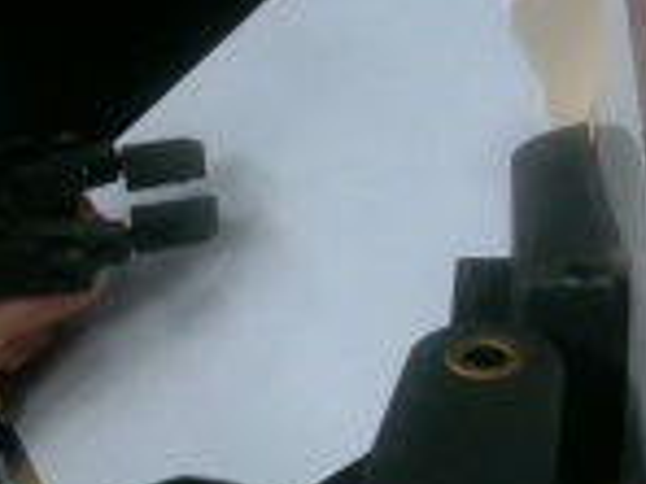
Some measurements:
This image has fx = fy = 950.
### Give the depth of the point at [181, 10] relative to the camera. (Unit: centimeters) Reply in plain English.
The distance between the lens and the point at [181, 10] is 109.9 cm.

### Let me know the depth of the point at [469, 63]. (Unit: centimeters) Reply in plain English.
Measured from the camera, the point at [469, 63] is 47.7 cm away.

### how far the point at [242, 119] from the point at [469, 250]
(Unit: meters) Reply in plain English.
distance from the point at [242, 119] to the point at [469, 250] is roughly 0.207 m

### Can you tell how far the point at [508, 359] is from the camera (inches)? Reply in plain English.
The range from the camera to the point at [508, 359] is 2.9 in.

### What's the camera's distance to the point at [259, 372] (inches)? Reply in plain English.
In camera coordinates, the point at [259, 372] has a depth of 17.2 in.

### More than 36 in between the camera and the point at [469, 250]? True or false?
False.

